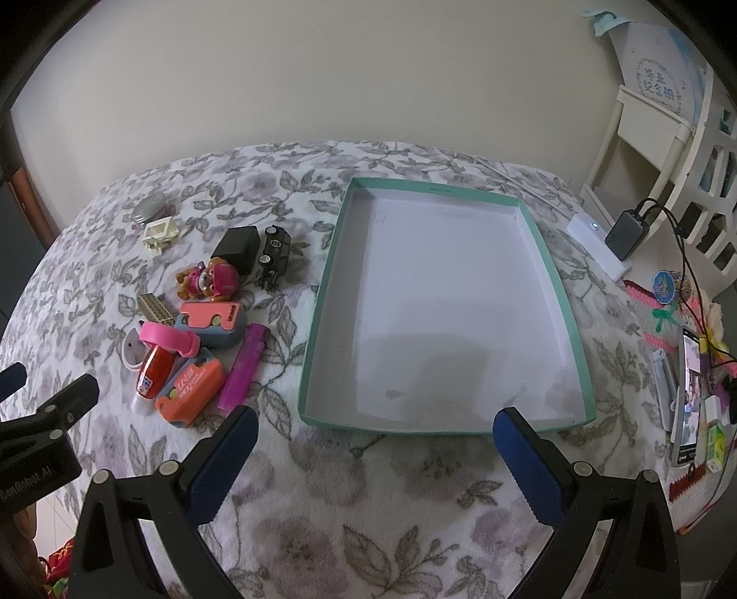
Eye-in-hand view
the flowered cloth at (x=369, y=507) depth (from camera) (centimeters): 16.3
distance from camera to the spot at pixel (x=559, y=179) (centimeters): 43.2
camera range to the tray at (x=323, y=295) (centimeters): 23.1
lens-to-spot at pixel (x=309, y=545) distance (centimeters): 14.6
